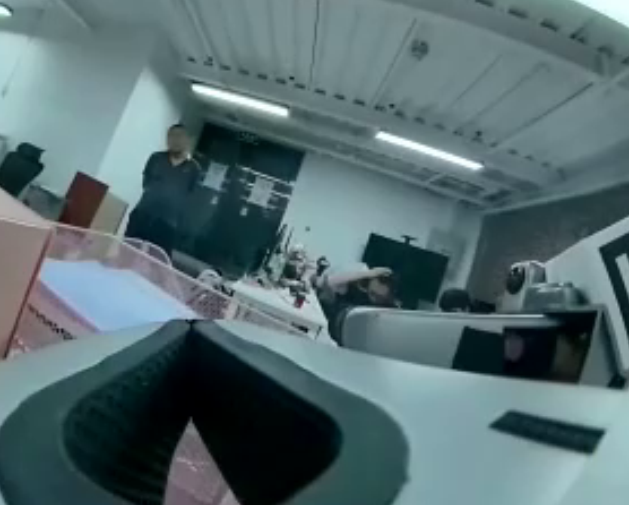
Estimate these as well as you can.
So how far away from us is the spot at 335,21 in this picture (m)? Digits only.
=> 2.433
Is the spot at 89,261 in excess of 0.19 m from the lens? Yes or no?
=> Yes.
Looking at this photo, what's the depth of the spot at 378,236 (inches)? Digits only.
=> 204.0
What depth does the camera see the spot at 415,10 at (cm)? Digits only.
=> 188.5
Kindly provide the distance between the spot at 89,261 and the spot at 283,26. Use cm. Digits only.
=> 298.6
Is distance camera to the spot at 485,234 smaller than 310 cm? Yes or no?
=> No.
